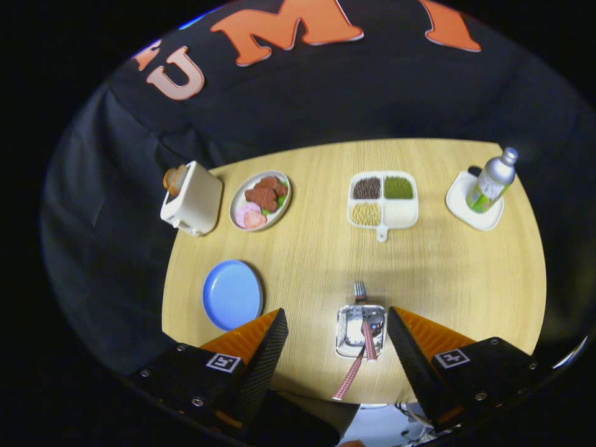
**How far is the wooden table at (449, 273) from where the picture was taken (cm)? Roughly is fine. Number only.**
29

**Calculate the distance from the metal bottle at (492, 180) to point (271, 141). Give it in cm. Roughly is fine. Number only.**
74

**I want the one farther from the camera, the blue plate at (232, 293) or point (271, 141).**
point (271, 141)

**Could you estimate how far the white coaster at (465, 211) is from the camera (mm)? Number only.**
317

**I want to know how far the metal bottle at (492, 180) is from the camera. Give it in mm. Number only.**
213

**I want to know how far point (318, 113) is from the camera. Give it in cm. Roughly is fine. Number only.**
56

